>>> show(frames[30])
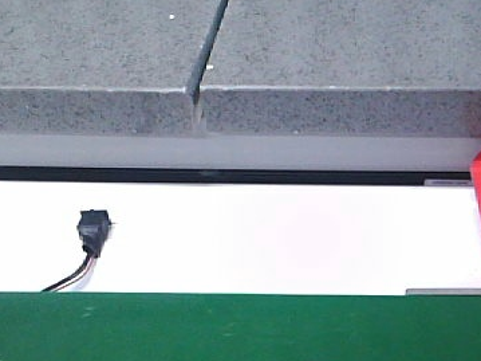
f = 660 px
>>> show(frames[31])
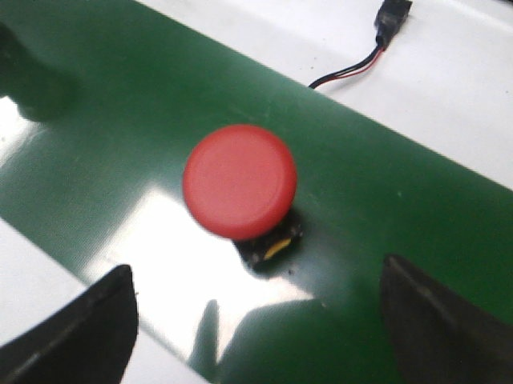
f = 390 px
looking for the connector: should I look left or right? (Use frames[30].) Left.
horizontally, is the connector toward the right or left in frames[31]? Right.
